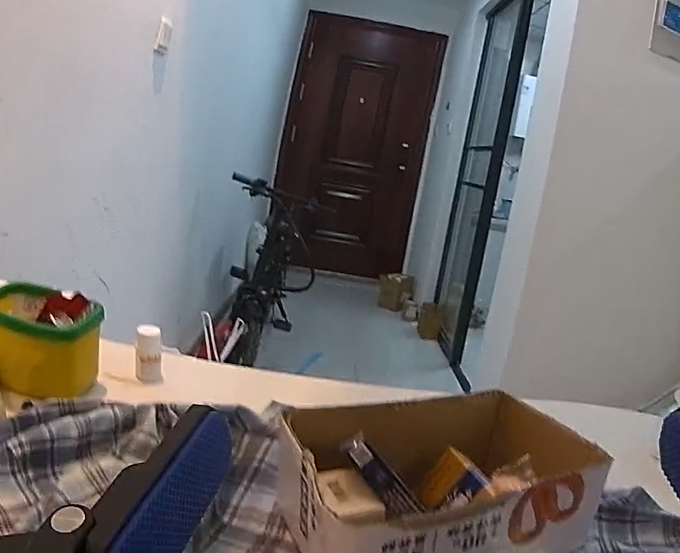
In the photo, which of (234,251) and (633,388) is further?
(234,251)

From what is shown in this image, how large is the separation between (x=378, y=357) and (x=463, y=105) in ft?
5.99

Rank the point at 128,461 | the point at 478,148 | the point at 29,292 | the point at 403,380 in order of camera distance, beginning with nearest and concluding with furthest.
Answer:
the point at 128,461 < the point at 29,292 < the point at 403,380 < the point at 478,148

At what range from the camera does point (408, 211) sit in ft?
14.10

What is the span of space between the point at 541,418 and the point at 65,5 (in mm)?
1017

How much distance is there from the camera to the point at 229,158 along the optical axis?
2.53 m

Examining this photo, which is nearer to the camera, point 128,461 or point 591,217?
point 128,461

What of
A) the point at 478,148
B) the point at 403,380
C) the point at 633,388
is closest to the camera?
the point at 633,388

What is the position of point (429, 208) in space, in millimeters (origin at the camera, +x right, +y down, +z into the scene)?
(674, -517, 3839)

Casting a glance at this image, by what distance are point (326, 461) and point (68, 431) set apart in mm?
222

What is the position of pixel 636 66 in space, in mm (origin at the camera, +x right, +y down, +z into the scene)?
(1024, -755, 1503)

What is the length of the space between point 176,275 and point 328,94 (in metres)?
2.65

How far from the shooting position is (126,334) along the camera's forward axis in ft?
4.86

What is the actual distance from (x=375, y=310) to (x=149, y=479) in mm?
3593

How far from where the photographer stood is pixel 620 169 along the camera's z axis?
1.59m

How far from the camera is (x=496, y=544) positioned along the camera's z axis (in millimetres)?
298

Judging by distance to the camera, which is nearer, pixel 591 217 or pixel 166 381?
pixel 166 381

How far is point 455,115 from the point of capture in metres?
3.47

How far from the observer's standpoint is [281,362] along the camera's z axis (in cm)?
253.8

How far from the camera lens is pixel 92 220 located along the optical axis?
115.8 cm

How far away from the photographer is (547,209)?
64.03 inches

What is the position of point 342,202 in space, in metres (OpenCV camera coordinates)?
(0.015, -0.609, 4.292)

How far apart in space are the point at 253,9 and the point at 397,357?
6.469 ft
